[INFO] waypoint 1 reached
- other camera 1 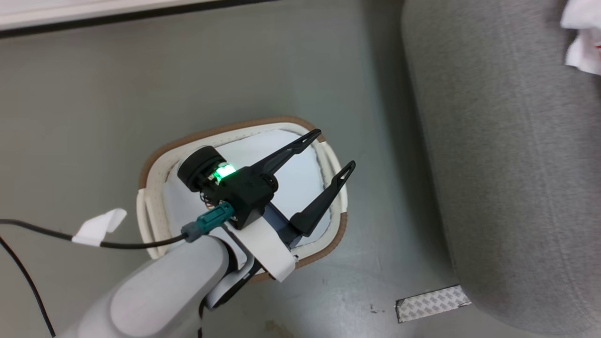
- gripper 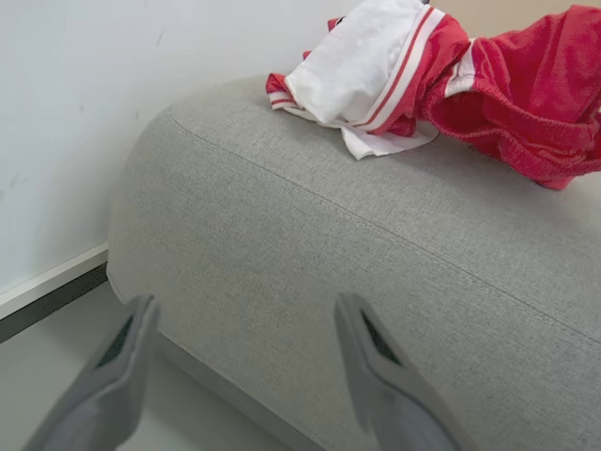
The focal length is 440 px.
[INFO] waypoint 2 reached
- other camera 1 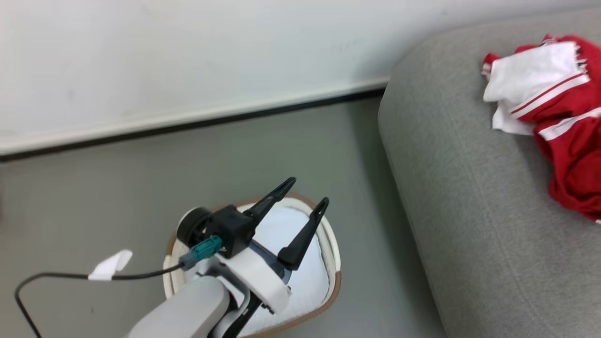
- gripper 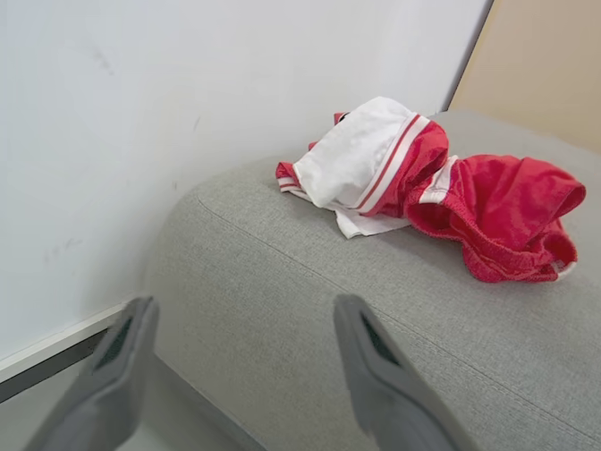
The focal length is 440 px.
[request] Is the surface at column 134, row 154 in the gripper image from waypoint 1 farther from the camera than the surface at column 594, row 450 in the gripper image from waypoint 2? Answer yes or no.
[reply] Yes.
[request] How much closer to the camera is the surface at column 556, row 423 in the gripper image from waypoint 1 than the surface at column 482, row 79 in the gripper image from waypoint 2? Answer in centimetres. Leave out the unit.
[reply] 124.7
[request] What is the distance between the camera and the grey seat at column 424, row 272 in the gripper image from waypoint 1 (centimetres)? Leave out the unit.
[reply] 34.3
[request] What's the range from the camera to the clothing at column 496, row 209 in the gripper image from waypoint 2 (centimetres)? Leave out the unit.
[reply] 42.3
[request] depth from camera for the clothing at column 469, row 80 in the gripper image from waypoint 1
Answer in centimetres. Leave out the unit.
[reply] 37.4
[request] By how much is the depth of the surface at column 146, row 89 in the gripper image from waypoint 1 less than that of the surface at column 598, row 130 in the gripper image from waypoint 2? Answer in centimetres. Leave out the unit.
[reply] 84.1
